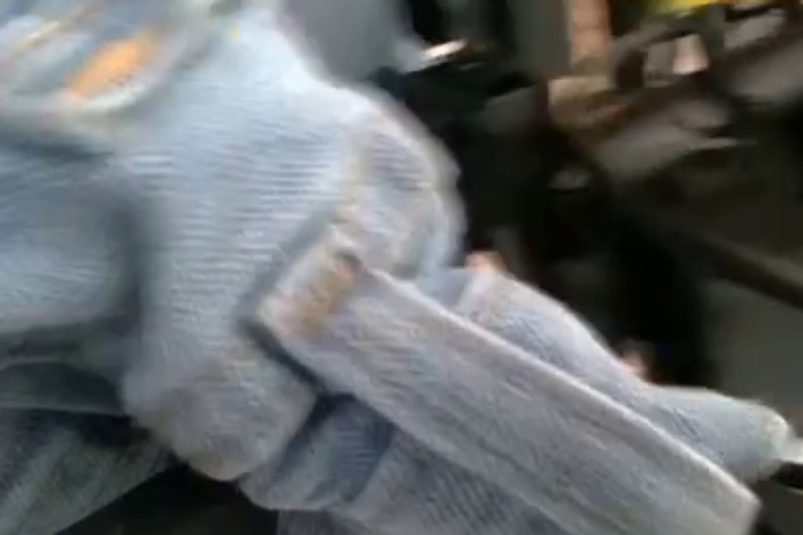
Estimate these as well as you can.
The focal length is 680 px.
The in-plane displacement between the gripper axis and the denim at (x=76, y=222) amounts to 44 millimetres to the left and 42 millimetres up.
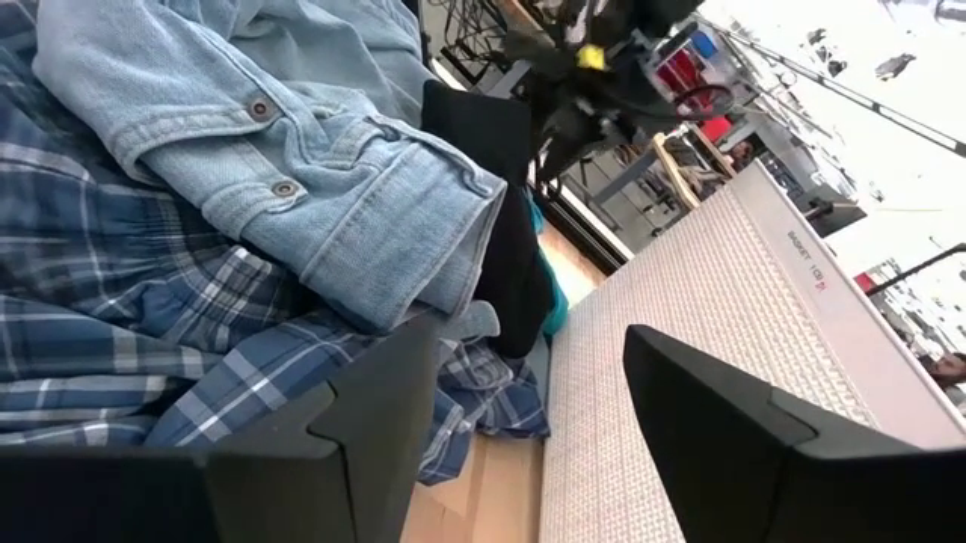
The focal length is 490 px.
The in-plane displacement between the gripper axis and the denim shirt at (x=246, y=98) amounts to 102 millimetres to the left and 51 millimetres up.
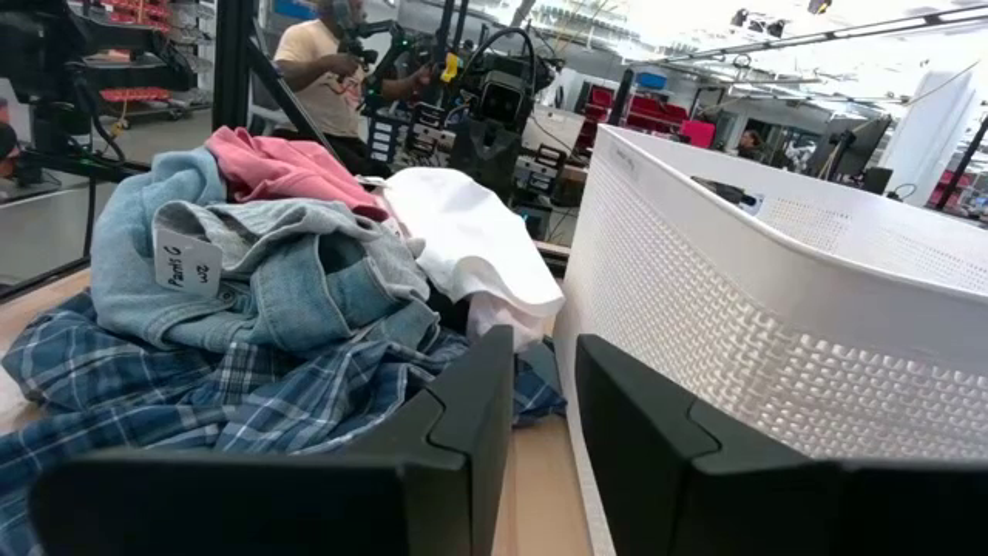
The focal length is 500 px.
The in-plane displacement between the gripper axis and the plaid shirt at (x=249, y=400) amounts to 134 millimetres to the left and 91 millimetres down.
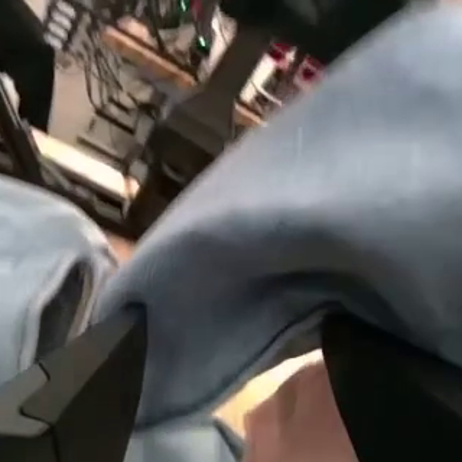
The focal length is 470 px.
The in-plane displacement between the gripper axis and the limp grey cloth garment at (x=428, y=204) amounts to 30 millimetres to the right and 36 millimetres up.
